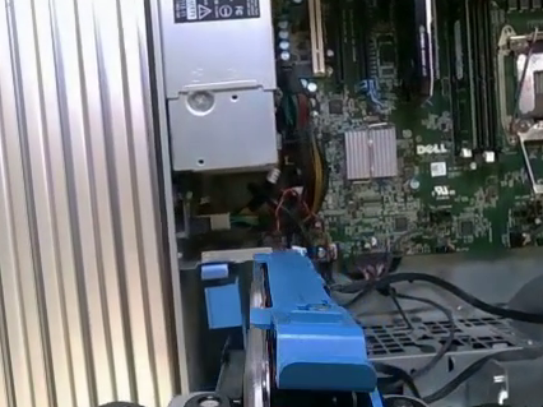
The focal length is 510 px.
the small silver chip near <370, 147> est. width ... 44 millimeters
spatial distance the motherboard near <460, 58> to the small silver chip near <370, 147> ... 111 millimeters
